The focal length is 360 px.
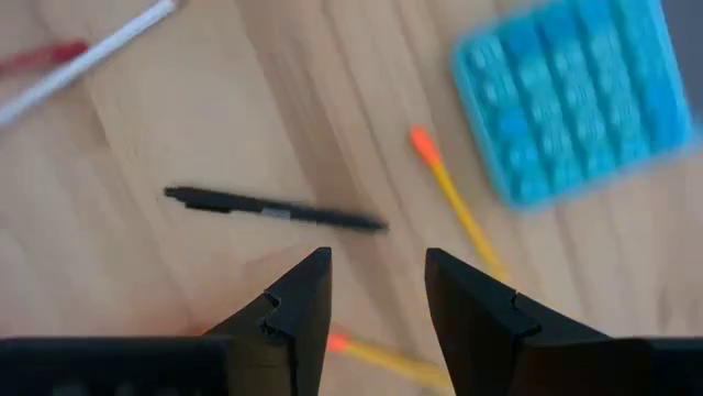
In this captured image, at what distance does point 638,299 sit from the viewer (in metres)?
0.238

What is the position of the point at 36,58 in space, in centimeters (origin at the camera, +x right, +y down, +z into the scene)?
(-19.6, -9.0, 22.3)

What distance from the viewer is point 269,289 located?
0.248 feet

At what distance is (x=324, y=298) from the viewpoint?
8.6 cm

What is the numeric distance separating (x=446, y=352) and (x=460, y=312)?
1.6 cm

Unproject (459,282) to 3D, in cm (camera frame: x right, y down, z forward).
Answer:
(2.5, 1.8, 8.1)

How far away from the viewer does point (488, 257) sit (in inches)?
9.14

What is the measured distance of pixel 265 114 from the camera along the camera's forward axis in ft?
0.743

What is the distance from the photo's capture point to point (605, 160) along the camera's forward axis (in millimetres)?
198

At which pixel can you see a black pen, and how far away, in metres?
(275,209), 0.230 metres

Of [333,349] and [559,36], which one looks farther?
[333,349]

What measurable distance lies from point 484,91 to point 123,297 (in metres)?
0.273

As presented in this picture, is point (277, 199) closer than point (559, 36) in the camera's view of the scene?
No

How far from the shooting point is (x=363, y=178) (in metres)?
0.231

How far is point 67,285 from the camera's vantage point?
0.249m

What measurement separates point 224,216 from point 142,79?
101mm

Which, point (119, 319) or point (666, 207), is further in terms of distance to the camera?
point (119, 319)

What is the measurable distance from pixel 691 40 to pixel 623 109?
0.050 meters
